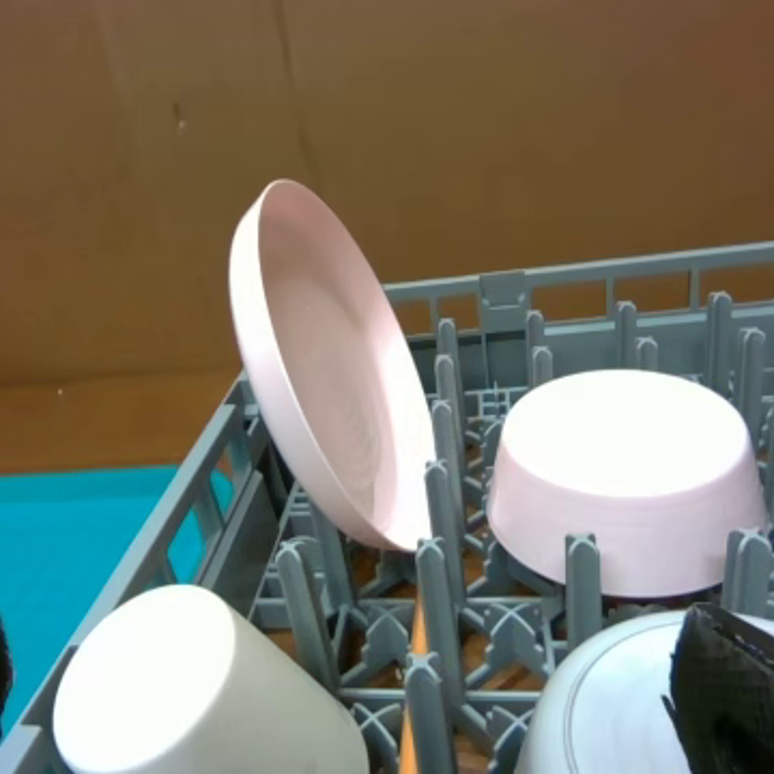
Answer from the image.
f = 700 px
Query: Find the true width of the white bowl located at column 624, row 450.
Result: I'd put it at 10.0 centimetres.
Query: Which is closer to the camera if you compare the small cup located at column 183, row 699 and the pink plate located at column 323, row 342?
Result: I'd say the small cup.
